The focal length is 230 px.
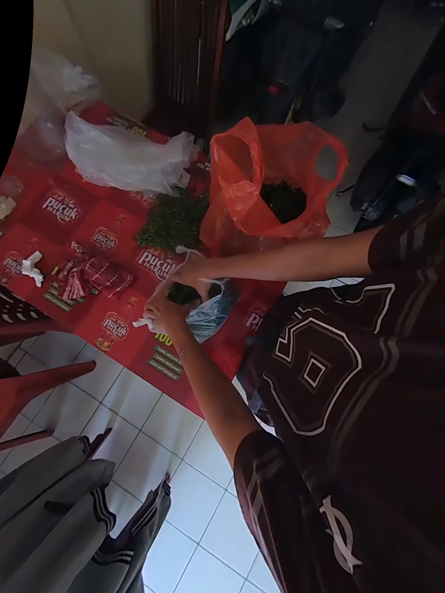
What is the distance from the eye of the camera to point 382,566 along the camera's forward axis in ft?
0.468

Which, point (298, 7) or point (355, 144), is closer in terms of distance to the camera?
point (298, 7)

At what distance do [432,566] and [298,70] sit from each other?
6.059 ft

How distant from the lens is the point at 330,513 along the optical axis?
0.586 ft

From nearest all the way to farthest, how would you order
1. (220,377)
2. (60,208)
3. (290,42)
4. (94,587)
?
(220,377)
(94,587)
(60,208)
(290,42)

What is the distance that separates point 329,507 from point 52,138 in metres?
1.314

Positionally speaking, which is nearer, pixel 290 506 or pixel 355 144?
pixel 290 506

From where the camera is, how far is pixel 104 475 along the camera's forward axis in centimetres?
98.5

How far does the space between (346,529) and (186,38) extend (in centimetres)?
187.5

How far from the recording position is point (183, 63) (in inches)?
52.36

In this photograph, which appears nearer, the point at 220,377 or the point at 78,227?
the point at 220,377

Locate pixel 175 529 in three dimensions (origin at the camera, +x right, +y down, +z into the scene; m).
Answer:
(-0.266, 1.316, 1.307)

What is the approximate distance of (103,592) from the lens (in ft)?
2.192

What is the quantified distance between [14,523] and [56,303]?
26.11 inches

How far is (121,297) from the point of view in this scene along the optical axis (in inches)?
31.06

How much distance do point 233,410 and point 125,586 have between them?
0.887 meters

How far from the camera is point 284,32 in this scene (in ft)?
3.743

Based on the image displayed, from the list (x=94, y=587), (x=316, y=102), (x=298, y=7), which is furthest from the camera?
(x=316, y=102)

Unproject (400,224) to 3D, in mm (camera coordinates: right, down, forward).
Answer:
(219, -88, 285)

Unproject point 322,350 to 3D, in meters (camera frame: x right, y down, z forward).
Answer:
(0.133, 0.072, 0.307)

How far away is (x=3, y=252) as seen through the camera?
843 millimetres

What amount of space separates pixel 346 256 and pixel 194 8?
1539 mm

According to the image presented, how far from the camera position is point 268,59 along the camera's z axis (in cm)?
129.6
